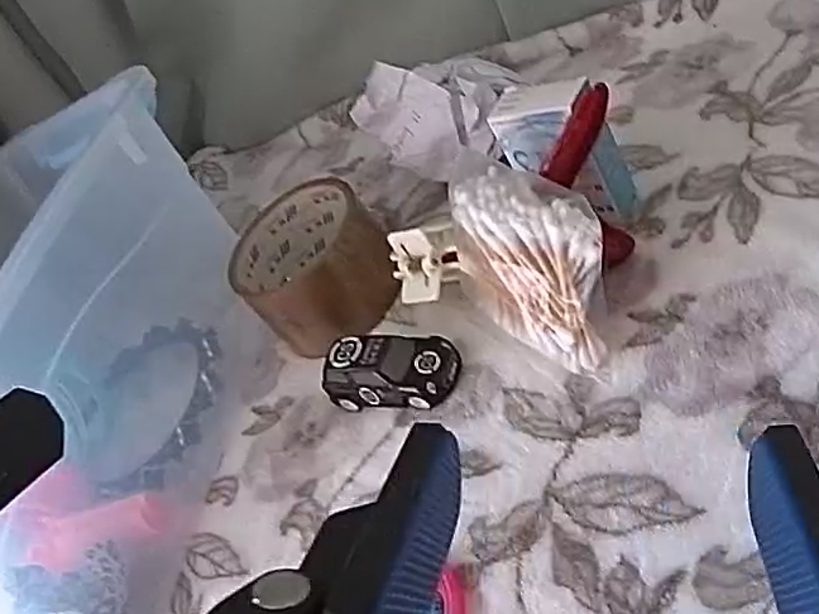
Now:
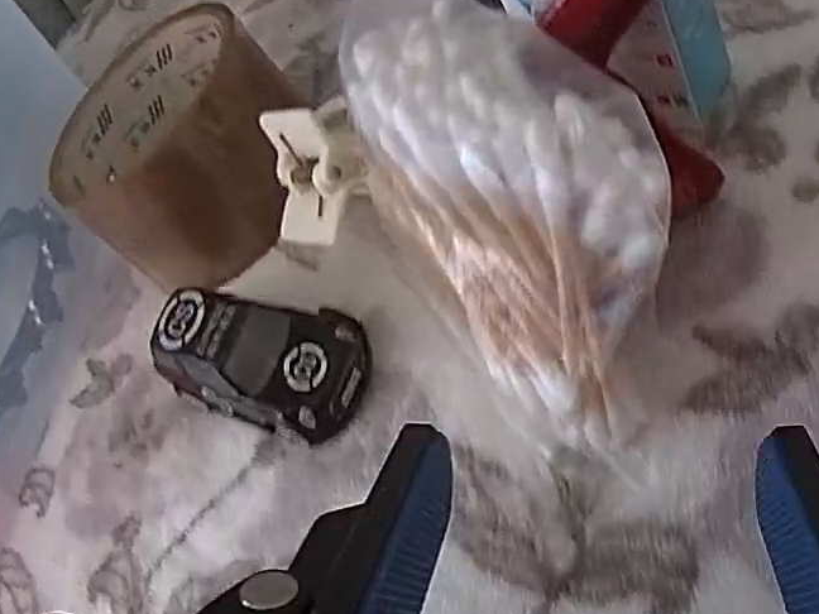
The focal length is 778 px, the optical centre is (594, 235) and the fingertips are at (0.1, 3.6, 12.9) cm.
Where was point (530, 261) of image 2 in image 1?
[546, 273]
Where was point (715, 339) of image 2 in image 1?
[638, 316]
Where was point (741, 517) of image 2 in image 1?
[657, 386]
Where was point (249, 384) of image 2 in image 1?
[395, 376]
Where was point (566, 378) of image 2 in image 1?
[568, 330]
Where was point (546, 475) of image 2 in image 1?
[562, 390]
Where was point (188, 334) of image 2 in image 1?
[353, 357]
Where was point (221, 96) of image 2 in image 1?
[348, 231]
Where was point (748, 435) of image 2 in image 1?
[658, 353]
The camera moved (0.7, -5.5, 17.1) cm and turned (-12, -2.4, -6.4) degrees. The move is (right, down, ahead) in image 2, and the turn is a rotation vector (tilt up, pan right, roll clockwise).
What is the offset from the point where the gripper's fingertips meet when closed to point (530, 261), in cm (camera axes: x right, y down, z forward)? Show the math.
In image 1: (546, 273)
Lens distortion: small
With the camera's turn undone = (546, 273) rotated by (12, 2.4, 6.4) degrees = (584, 105)
Shift in y = 105 - 261 = -156 px
Pixels from centre = 105 - 235 = -130 px
Depth = (focal length * move down - pixels from centre * move ahead) / shift = (778 * (-5.5) - (-130) * 17.1) / (-156) = (-4279 - (-2223)) / (-156) = -2056 / (-156) = 13.2 cm
Right of the camera = (x - centre x) * depth / focal length = (530 - 594) * 13.2 / 778 = -1.1 cm
Down from the camera = (y - centre y) * depth / focal length = (261 - 235) * 13.2 / 778 = 0.4 cm
From the fingertips = (right, down, depth) - fingertips = (-1.1, 0.4, 13.2) - (0.1, 3.6, 12.9) = (-1.2, -3.2, 0.3) cm
Is that point where the fingertips would close? no
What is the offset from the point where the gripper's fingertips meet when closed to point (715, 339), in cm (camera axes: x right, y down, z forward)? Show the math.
In image 1: (638, 316)
Lens distortion: small
With the camera's turn undone = (638, 316) rotated by (12, 2.4, 6.4) degrees = (671, 159)
Shift in y = 159 - 339 = -180 px
Pixels from centre = 159 - 235 = -76 px
Depth = (focal length * move down - pixels from centre * move ahead) / shift = (778 * (-5.5) - (-76) * 17.1) / (-180) = (-4279 - (-1299.6)) / (-180) = -2979.4 / (-180) = 16.6 cm
Right of the camera = (x - centre x) * depth / focal length = (715 - 594) * 16.6 / 778 = 2.6 cm
Down from the camera = (y - centre y) * depth / focal length = (339 - 235) * 16.6 / 778 = 2.2 cm
From the fingertips = (right, down, depth) - fingertips = (2.6, 2.2, 16.6) - (0.1, 3.6, 12.9) = (2.5, -1.4, 3.7) cm
Is that point where the fingertips would close? no
